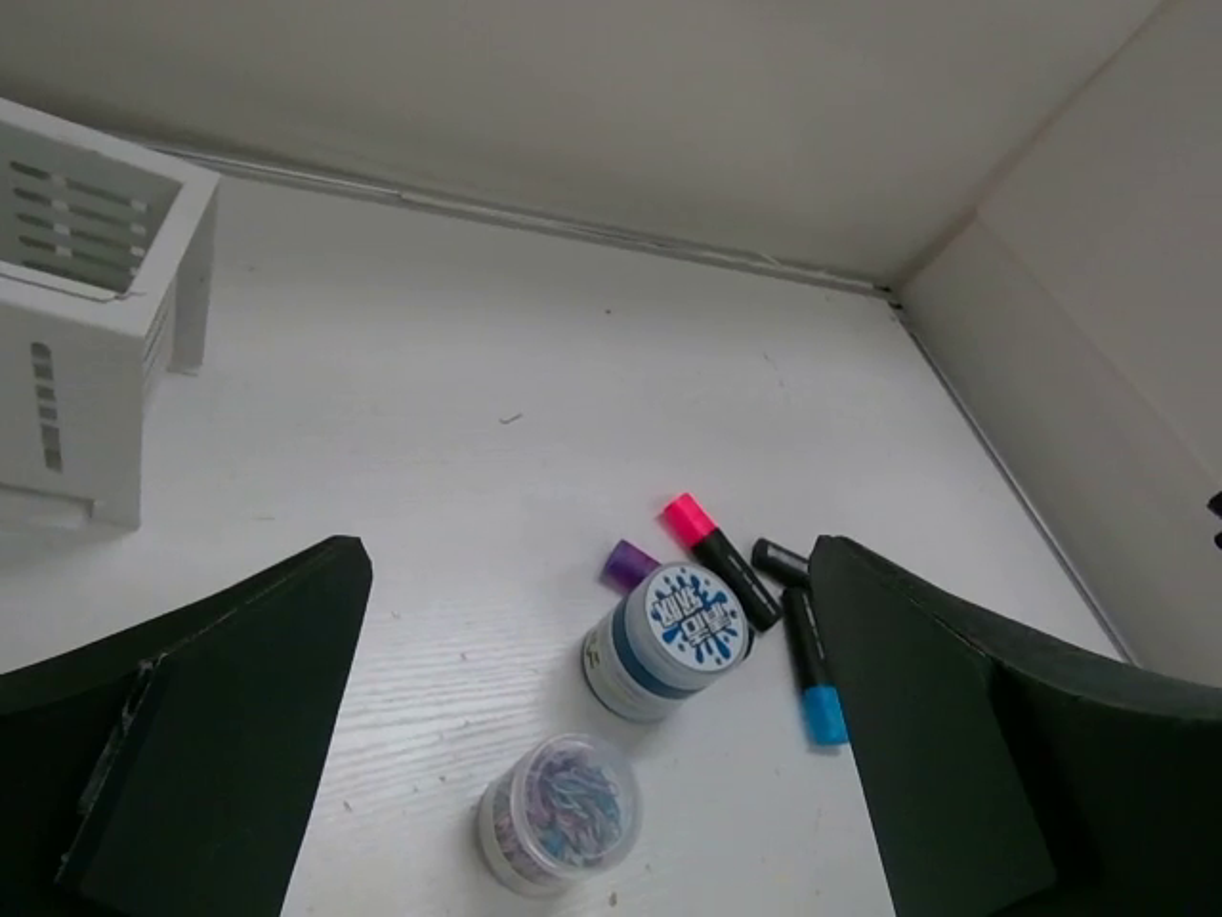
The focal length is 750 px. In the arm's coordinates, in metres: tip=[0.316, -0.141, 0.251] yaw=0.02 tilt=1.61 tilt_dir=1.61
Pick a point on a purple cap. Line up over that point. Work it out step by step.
Purple cap: at (631, 564)
Spot straight below the gripper: (347, 854)
Error right in the picture ≈ 0.126 m
Error up in the picture ≈ 0.172 m
Picture right, in the arm's axes = (cos(yaw), sin(yaw)) = (cos(0.02), sin(0.02)) = (1.000, 0.020)
Picture up, in the arm's axes = (-sin(yaw), cos(yaw)) = (-0.020, 1.000)
Move = error right · picture right + error up · picture up = 0.126 · (1.000, 0.020) + 0.172 · (-0.020, 1.000) = (0.123, 0.175) m
New position = tip + move = (0.316, -0.141) + (0.123, 0.175) = (0.439, 0.034) m
Length of the move = √(0.123² + 0.175²) = 0.214 m
Lined up before the move (within 0.02 m)? 0.214 ≥ 0.02, so no
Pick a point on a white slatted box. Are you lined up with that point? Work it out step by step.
White slatted box: at (107, 220)
Spot straight below the gripper: (347, 854)
Error right in the picture ≈ -0.172 m
Error up in the picture ≈ 0.207 m
Picture right, in the arm's axes = (cos(yaw), sin(yaw)) = (cos(0.02), sin(0.02)) = (1.000, 0.020)
Picture up, in the arm's axes = (-sin(yaw), cos(yaw)) = (-0.020, 1.000)
Move = error right · picture right + error up · picture up = -0.172 · (1.000, 0.020) + 0.207 · (-0.020, 1.000) = (-0.176, 0.204) m
New position = tip + move = (0.316, -0.141) + (-0.176, 0.204) = (0.140, 0.063) m
Length of the move = √((-0.176)² + 0.204²) = 0.269 m
Lined up (within 0.02 m)? 0.269 ≥ 0.02, so no
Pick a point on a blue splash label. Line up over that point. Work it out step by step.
Blue splash label: at (694, 612)
Spot straight below the gripper: (347, 854)
Error right in the picture ≈ 0.135 m
Error up in the picture ≈ 0.113 m
Picture right, in the arm's axes = (cos(yaw), sin(yaw)) = (cos(0.02), sin(0.02)) = (1.000, 0.020)
Picture up, in the arm's axes = (-sin(yaw), cos(yaw)) = (-0.020, 1.000)
Move = error right · picture right + error up · picture up = 0.135 · (1.000, 0.020) + 0.113 · (-0.020, 1.000) = (0.133, 0.116) m
New position = tip + move = (0.316, -0.141) + (0.133, 0.116) = (0.449, -0.025) m
Length of the move = √(0.133² + 0.116²) = 0.176 m
Lined up before the move (within 0.02 m)? 0.176 ≥ 0.02, so no
